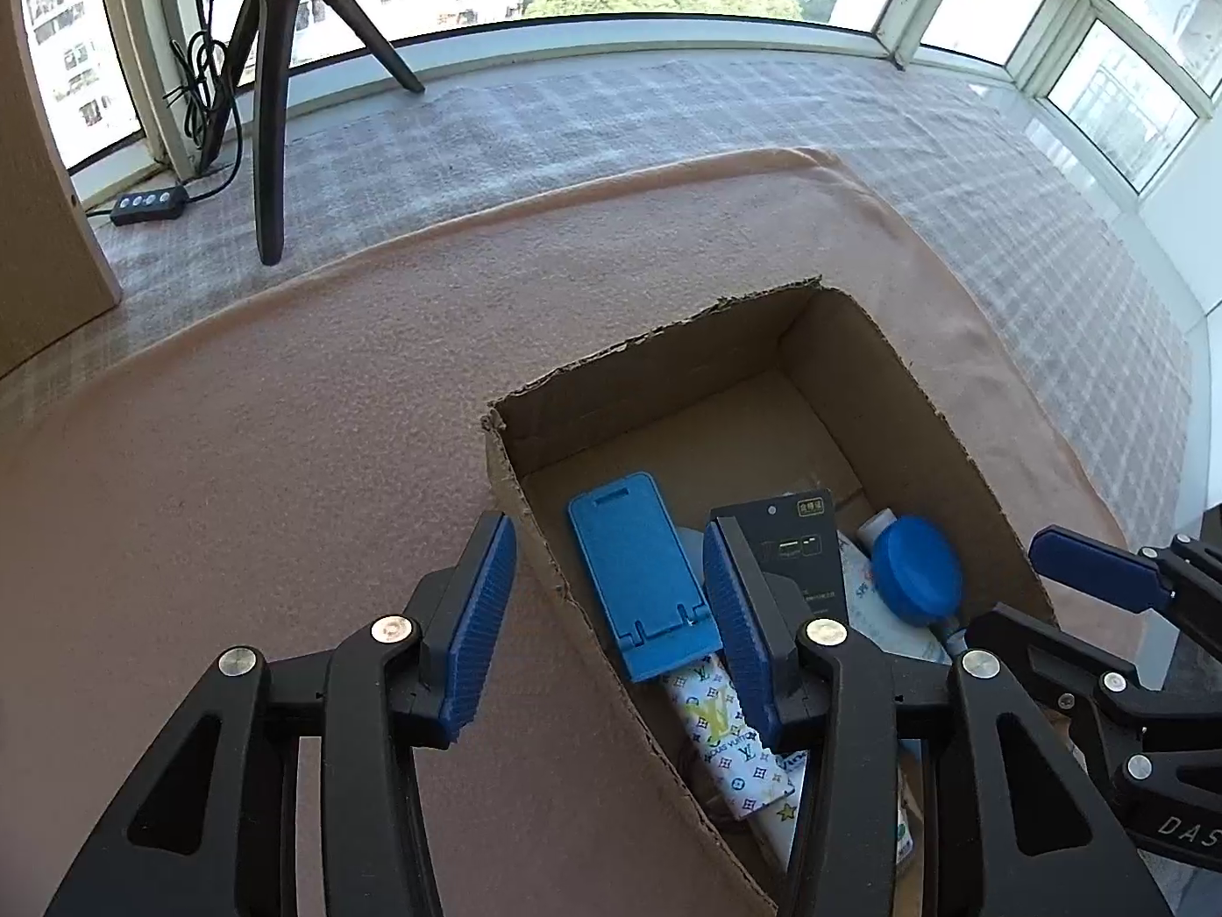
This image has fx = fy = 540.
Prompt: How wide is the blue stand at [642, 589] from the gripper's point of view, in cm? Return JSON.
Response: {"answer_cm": 3.7}

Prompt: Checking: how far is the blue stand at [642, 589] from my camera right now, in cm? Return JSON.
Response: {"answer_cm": 19.8}

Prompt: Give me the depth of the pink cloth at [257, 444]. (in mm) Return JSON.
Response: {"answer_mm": 218}

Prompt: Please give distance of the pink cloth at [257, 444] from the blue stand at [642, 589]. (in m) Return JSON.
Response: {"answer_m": 0.189}

